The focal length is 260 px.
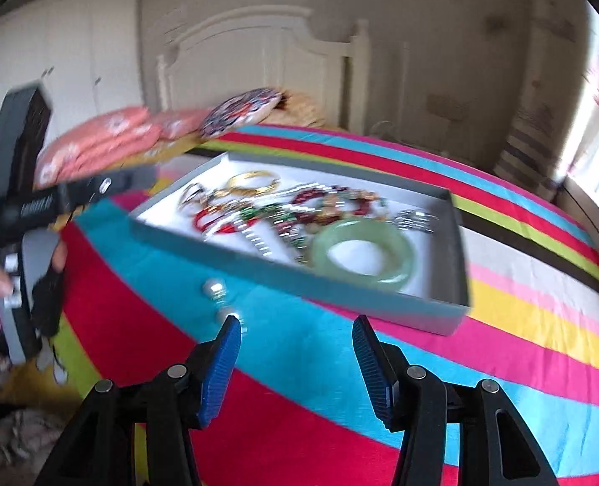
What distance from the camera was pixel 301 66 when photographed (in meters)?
1.043

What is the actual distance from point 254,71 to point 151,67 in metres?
1.188

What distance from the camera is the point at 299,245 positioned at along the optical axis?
21.5 cm

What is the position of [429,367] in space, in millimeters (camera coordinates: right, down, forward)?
(80, 75, 132)

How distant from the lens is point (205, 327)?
158mm

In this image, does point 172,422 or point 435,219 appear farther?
point 435,219

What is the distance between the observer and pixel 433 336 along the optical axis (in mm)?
149

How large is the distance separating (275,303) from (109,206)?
30.3 cm

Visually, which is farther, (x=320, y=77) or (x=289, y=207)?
(x=320, y=77)

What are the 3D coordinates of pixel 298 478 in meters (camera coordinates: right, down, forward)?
(0.000, 0.112, 0.086)

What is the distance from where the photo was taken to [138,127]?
105.2cm

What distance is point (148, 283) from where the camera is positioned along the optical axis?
18.8 cm

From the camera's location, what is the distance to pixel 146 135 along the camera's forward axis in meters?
1.096

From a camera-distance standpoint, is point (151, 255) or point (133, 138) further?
point (133, 138)

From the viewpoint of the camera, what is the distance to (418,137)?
0.991 m

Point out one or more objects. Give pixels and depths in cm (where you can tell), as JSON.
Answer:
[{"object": "jade bangle", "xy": [362, 254]}, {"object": "pearls", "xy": [214, 288], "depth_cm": 17.3}, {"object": "tray", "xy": [295, 284], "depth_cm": 17.0}]

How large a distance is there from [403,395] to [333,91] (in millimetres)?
1243

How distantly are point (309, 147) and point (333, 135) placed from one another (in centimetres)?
10.2
